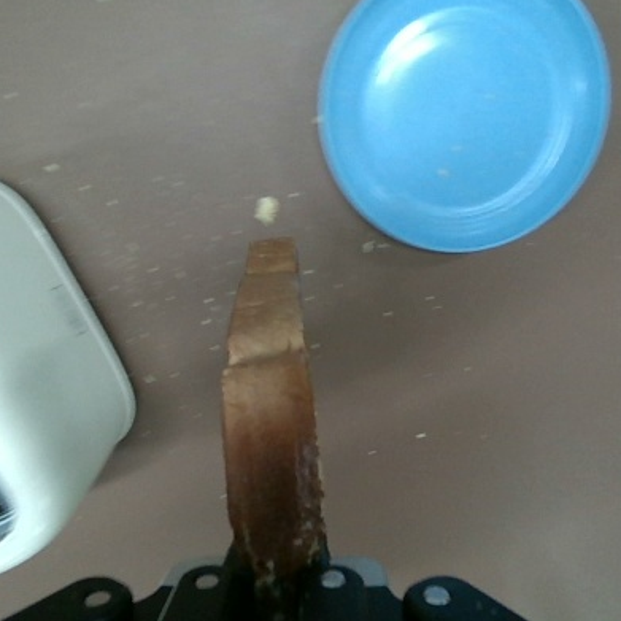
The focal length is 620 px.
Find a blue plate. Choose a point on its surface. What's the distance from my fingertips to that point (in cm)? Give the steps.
Where the fingertips would meet: at (284, 531), depth ≈ 16.4 cm
Blue plate: at (464, 108), depth ≈ 43.7 cm
Ahead = object depth - fingertip depth = 43.7 - 16.4 = 27.3 cm
Right of the fingertips ≈ 11.1 cm
Down from the fingertips ≈ -19.8 cm
Straight-line distance = sqrt(ahead^2 + right^2 + down^2) = sqrt(27.3^2 + 11.1^2 + (-19.8)^2) = 35.5 cm
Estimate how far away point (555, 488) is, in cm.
53.6
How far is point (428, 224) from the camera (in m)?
0.454
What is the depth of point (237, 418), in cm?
12.5
